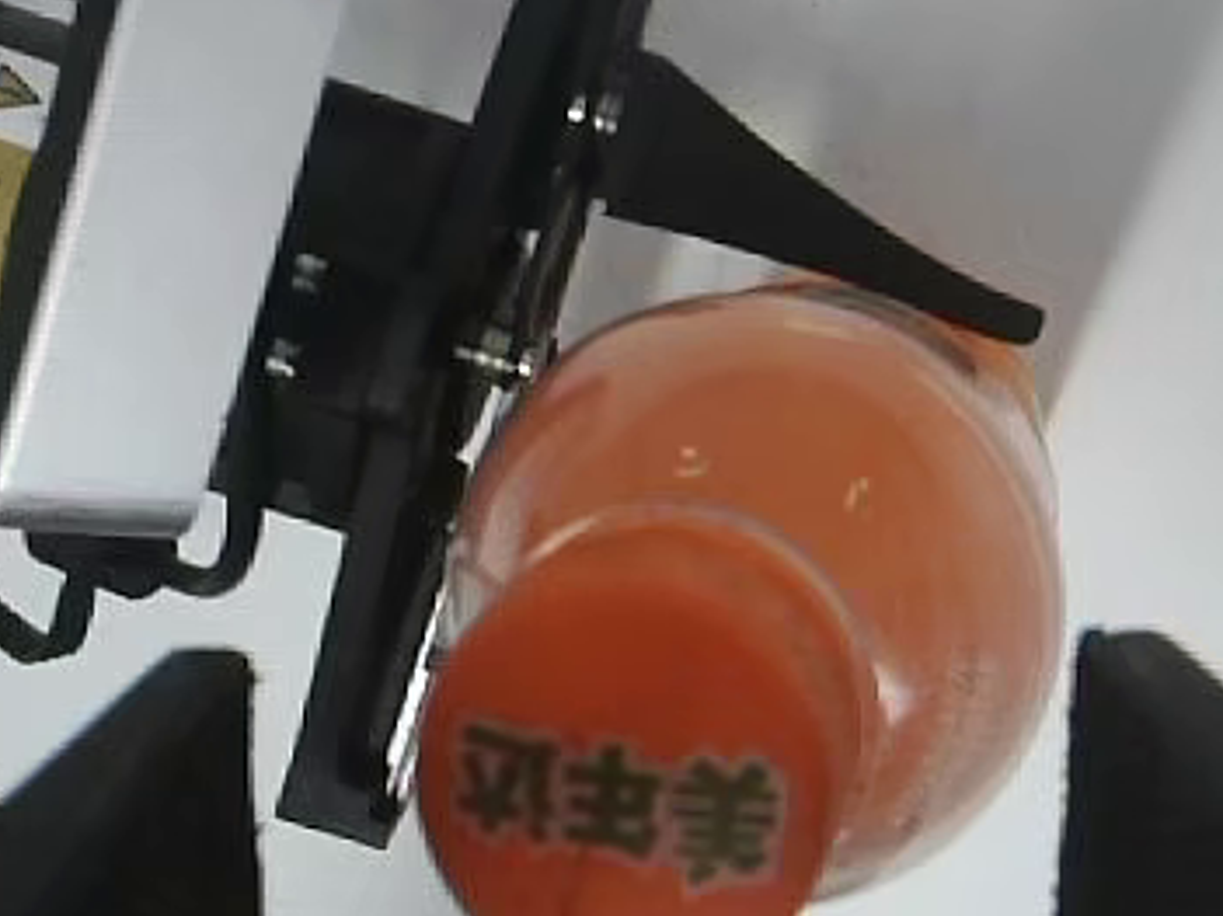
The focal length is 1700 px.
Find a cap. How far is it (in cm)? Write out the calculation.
Position in the image: (646, 722)
Edges: (432, 689), (837, 805)
Size in the image = √((837 − 432)² + (805 − 689)²) = 421 px
Real size ≈ 2.8 cm
Distance from the camera = focal length × real size ÷ size in the image = 1700 × 2.8 ÷ 421 = 11.3 cm
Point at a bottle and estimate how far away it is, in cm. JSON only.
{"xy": [754, 565], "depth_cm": 11.6}
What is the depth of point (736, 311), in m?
0.167
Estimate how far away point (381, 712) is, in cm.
27.3
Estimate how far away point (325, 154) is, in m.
0.238
